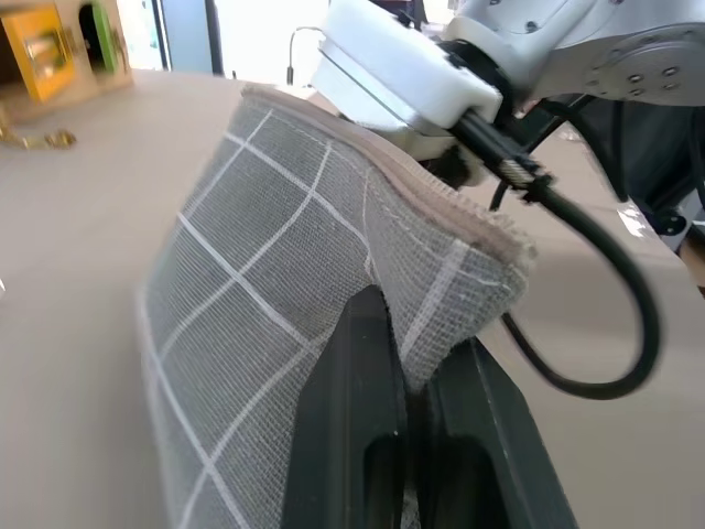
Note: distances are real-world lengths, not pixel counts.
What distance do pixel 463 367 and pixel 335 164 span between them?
0.238ft

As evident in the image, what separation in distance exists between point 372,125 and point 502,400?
0.089 m

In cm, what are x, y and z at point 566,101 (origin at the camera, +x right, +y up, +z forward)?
(10.7, 8.2, 21.3)

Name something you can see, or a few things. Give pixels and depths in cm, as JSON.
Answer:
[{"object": "grey plaid pouch", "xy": [286, 298], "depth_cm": 11.5}]

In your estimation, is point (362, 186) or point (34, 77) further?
point (34, 77)

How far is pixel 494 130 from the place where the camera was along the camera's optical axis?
120mm

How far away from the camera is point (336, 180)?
0.117m

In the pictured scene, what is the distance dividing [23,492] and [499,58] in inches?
9.22

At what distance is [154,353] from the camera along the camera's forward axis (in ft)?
0.513

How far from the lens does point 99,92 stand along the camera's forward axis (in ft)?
1.764

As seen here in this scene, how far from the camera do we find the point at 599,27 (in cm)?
17.2

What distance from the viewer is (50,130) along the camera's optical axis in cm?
42.5

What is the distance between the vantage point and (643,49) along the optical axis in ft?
0.571

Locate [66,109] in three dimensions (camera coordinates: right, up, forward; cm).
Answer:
(-31.9, 17.8, 48.5)

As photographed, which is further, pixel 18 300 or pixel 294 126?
pixel 18 300

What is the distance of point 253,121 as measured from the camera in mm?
156

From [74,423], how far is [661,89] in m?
0.281

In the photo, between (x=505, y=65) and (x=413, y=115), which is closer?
(x=413, y=115)
